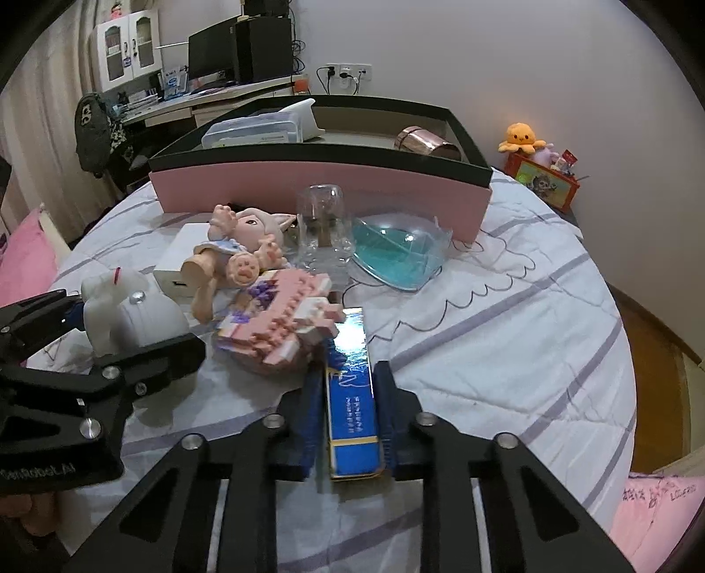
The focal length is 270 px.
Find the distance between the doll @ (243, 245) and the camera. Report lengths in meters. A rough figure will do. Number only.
0.13
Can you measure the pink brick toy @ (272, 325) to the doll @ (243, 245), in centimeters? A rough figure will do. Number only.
5
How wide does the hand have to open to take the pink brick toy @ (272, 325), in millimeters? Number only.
55
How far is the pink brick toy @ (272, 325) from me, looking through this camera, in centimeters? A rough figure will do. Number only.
11
